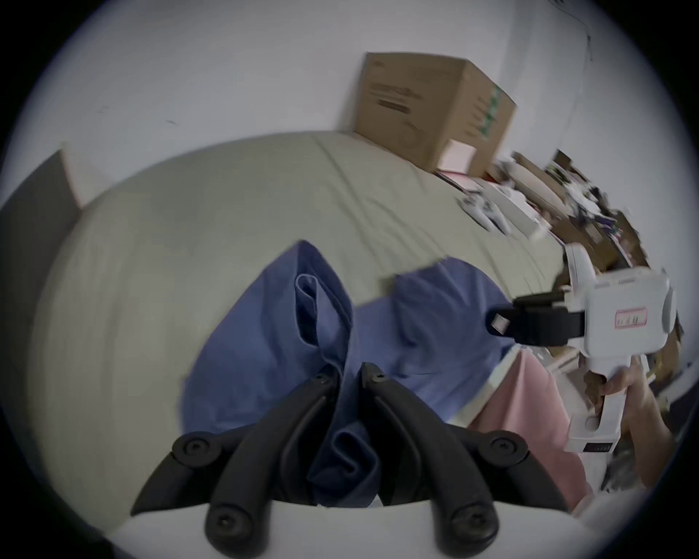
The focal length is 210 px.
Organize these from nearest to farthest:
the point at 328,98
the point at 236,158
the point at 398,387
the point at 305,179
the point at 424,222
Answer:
1. the point at 398,387
2. the point at 424,222
3. the point at 305,179
4. the point at 236,158
5. the point at 328,98

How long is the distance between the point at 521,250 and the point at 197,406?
0.76 meters

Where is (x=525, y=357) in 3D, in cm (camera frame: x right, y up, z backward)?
(30.1, -13.1, -25.4)

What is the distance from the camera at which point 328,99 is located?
31.02 inches

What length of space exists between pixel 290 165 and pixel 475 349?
64.1cm

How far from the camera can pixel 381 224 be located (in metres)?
0.40

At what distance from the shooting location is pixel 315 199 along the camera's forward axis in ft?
1.42

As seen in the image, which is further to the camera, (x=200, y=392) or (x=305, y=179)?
(x=305, y=179)

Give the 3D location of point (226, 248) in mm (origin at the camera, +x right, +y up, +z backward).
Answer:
(-207, 55, -308)

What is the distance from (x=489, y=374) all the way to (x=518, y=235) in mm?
543

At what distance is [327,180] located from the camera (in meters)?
0.50

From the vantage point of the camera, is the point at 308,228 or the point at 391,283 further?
the point at 308,228

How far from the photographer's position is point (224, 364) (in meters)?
0.18

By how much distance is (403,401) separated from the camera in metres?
0.07

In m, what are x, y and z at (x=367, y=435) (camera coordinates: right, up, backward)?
(0.008, -0.071, -0.078)

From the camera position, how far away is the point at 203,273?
269mm

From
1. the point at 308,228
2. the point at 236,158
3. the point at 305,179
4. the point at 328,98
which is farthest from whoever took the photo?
the point at 328,98

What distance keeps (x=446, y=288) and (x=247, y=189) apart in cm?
47.9

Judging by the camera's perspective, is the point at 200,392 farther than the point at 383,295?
No

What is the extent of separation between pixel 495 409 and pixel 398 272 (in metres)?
0.26

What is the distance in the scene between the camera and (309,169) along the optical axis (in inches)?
21.26

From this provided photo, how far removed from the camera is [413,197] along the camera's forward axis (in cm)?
51.0

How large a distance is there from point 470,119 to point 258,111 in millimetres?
905
